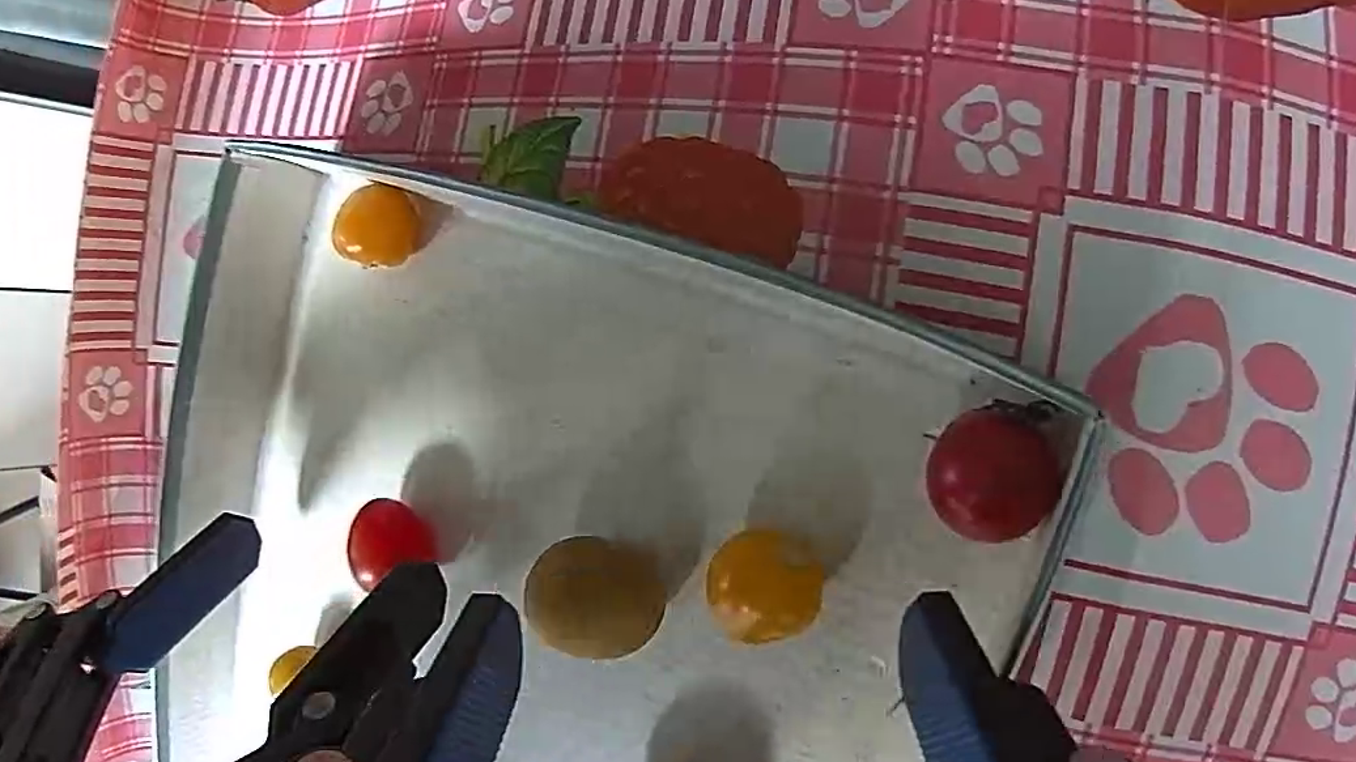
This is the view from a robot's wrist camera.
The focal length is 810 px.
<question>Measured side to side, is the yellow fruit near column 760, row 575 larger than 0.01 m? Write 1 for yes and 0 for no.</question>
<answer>1</answer>
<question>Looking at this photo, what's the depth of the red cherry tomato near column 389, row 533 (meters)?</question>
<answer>0.176 m.</answer>
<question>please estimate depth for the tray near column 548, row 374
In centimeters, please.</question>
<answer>17.5 cm.</answer>
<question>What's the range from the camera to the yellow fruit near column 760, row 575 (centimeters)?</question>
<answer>14.3 cm.</answer>
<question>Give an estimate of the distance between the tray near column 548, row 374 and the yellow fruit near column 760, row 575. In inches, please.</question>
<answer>2.6 in.</answer>
